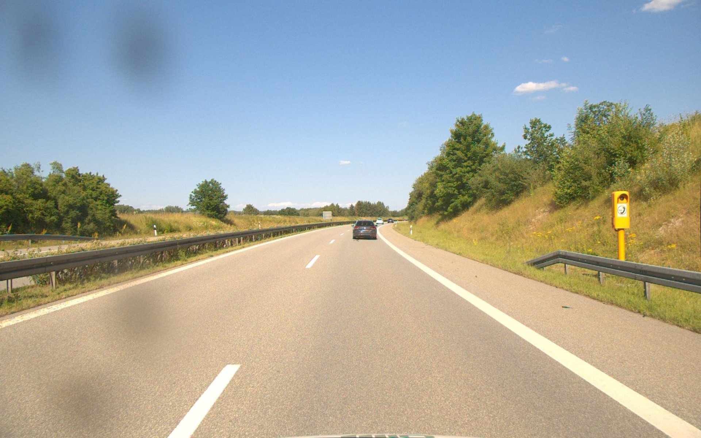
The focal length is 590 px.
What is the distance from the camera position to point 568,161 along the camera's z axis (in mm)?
32486

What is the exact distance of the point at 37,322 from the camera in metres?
8.52

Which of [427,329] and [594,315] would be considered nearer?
[427,329]

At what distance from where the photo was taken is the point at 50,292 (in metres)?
12.1

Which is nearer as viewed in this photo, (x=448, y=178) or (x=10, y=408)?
(x=10, y=408)

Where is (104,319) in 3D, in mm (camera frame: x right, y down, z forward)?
(-3776, 1489, 8863)

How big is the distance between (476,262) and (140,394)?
17150 millimetres

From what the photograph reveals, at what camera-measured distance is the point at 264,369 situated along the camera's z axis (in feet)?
19.4

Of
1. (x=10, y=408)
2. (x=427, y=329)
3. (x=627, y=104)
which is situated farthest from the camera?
(x=627, y=104)

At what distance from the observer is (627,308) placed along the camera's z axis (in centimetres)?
1035

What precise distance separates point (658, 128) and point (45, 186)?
43.5m

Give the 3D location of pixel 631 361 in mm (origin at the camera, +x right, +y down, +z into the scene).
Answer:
(3002, 1522, 6431)

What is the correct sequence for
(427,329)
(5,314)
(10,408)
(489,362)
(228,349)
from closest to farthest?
(10,408), (489,362), (228,349), (427,329), (5,314)

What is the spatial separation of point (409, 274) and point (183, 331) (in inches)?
360

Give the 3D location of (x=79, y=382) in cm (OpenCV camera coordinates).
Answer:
(-258, 148, 549)

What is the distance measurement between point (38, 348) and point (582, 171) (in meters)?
28.6

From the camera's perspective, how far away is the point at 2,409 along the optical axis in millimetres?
4713

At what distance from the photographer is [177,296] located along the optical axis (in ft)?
37.4

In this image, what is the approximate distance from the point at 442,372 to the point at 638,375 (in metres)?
1.94

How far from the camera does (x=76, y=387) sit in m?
5.32

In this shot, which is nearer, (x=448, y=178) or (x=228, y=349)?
(x=228, y=349)

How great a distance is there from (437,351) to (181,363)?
2874mm

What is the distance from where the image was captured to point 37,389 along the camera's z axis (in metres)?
5.26
